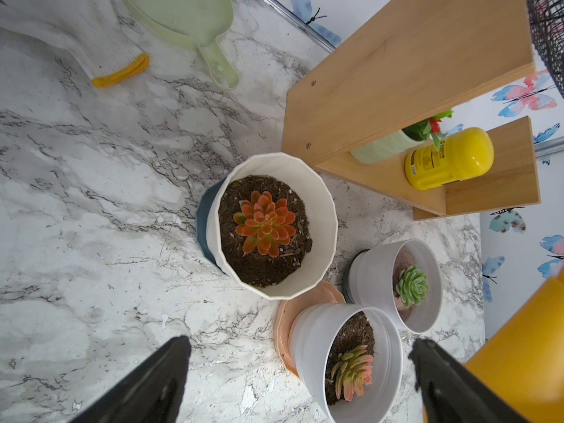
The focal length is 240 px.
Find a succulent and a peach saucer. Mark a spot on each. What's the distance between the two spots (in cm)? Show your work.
Succulent: pixel (265, 219), depth ≈ 24.4 cm
Peach saucer: pixel (324, 294), depth ≈ 39.2 cm
Gap across the image ≈ 14.0 cm
Depth gap = 39.2 − 24.4 = 14.8 cm
Total distance = √(gap across the image² + depth gap²) = √(14.0² + 14.8²) = 20.4 cm
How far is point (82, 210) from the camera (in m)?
0.252
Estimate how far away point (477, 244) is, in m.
0.743
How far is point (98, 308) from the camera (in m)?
0.249
